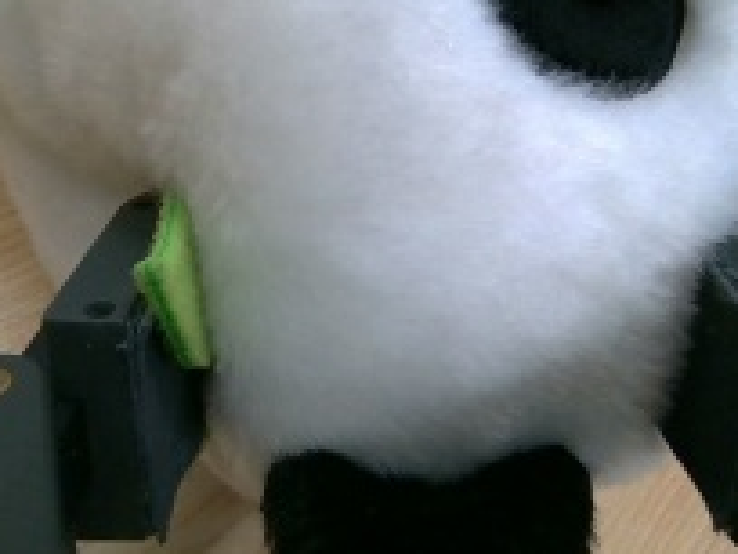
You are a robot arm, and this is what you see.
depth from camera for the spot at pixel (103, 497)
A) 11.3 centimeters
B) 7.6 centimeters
B) 7.6 centimeters
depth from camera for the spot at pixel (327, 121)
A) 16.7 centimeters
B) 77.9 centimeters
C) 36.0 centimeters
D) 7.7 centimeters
D) 7.7 centimeters
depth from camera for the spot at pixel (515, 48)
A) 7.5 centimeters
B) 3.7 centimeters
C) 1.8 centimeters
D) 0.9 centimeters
A) 7.5 centimeters
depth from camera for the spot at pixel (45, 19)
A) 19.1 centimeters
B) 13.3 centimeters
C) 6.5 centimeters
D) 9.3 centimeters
D) 9.3 centimeters
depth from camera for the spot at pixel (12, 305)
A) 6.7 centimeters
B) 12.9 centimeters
B) 12.9 centimeters
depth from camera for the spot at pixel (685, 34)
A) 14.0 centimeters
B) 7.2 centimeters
B) 7.2 centimeters
